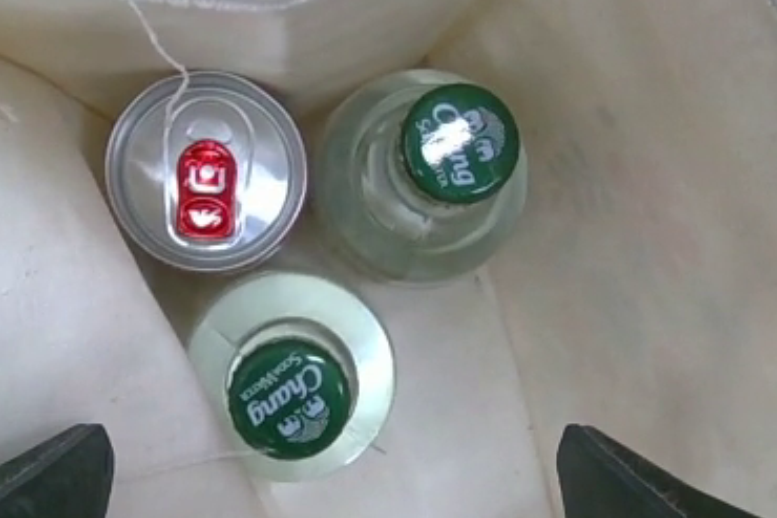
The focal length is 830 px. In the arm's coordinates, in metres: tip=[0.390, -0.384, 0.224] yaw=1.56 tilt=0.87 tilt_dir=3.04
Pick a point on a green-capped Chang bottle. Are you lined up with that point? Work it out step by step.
Green-capped Chang bottle: pixel (418, 173)
Going straight down, the gripper lands at: (321, 420)
Offset right in the image: about 0.022 m
Offset up in the image: about 0.055 m
Image right, in the arm's axes = (cos(yaw), sin(yaw)) = (cos(1.56), sin(1.56)) = (0.011, 1.000)
Image up, in the arm's axes = (-sin(yaw), cos(yaw)) = (-1.000, 0.011)
Move = offset right * image right + offset up * image up = 0.022 * (0.011, 1.000) + 0.055 * (-1.000, 0.011) = (-0.055, 0.023) m
New position = tip + move = (0.390, -0.384) + (-0.055, 0.023) = (0.335, -0.361) m
Distance to move = sqrt((-0.055)^2 + 0.023^2) = 0.060 m
Lined up (within 0.02 m)? 0.060 >= 0.02, so no
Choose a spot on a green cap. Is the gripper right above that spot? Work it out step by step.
Green cap: pixel (288, 393)
Going straight down, the gripper lands at: (321, 420)
Offset right in the image: about -0.007 m
Offset up in the image: about 0.006 m
Image right, in the arm's axes = (cos(yaw), sin(yaw)) = (cos(1.56), sin(1.56)) = (0.011, 1.000)
Image up, in the arm's axes = (-sin(yaw), cos(yaw)) = (-1.000, 0.011)
Move = offset right * image right + offset up * image up = -0.007 * (0.011, 1.000) + 0.006 * (-1.000, 0.011) = (-0.006, -0.007) m
New position = tip + move = (0.390, -0.384) + (-0.006, -0.007) = (0.384, -0.391) m
Distance to move = sqrt((-0.006)^2 + (-0.007)^2) = 0.009 m
Lined up (within 0.02 m)? 0.009 < 0.02, so yes
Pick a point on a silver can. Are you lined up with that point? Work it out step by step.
Silver can: pixel (204, 191)
Going straight down, the gripper lands at: (321, 420)
Offset right in the image: about -0.029 m
Offset up in the image: about 0.056 m
Image right, in the arm's axes = (cos(yaw), sin(yaw)) = (cos(1.56), sin(1.56)) = (0.011, 1.000)
Image up, in the arm's axes = (-sin(yaw), cos(yaw)) = (-1.000, 0.011)
Move = offset right * image right + offset up * image up = -0.029 * (0.011, 1.000) + 0.056 * (-1.000, 0.011) = (-0.056, -0.028) m
New position = tip + move = (0.390, -0.384) + (-0.056, -0.028) = (0.334, -0.412) m
Distance to move = sqrt((-0.056)^2 + (-0.028)^2) = 0.063 m
Lined up (within 0.02 m)? 0.063 >= 0.02, so no
